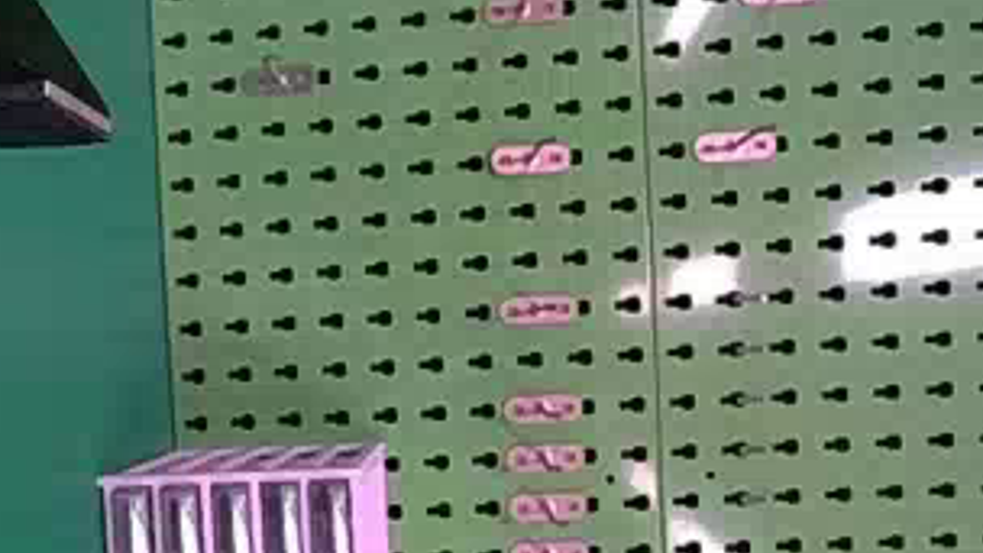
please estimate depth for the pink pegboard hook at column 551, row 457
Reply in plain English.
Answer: The depth of the pink pegboard hook at column 551, row 457 is 0.703 m.
